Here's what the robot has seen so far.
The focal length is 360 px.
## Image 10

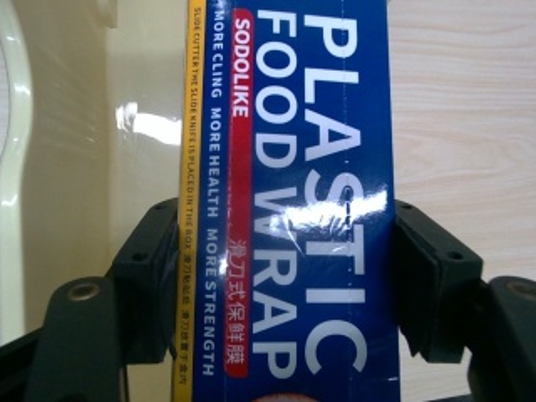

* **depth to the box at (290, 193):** 9.1 cm
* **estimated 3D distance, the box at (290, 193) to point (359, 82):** 3.7 cm
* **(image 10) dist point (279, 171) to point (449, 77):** 34.6 cm
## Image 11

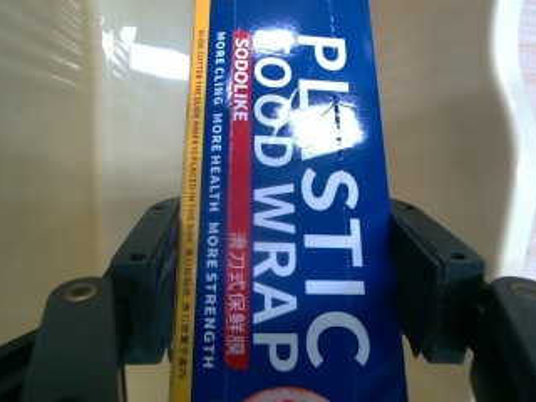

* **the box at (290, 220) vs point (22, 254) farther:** point (22, 254)
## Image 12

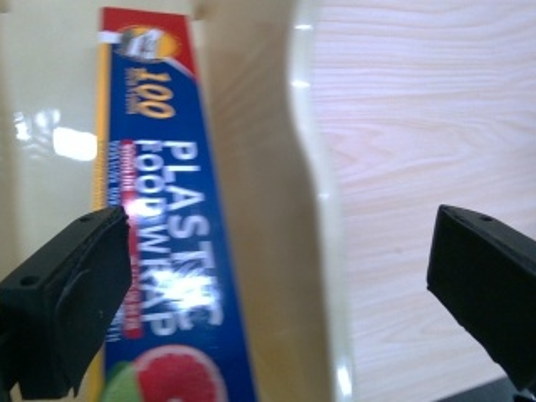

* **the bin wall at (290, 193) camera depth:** 15.3 cm
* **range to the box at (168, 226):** 14.7 cm
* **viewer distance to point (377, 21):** 32.3 cm
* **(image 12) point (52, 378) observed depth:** 6.3 cm
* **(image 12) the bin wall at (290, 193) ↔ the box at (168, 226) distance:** 5.3 cm
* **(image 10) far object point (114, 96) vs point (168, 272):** point (114, 96)
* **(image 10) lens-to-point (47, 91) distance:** 17.3 cm
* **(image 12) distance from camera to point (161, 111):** 17.0 cm
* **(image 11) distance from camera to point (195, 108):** 9.3 cm
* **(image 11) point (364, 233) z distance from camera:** 9.2 cm
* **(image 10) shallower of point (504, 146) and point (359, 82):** point (359, 82)
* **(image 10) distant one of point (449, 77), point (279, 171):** point (449, 77)
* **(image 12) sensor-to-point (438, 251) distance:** 9.8 cm
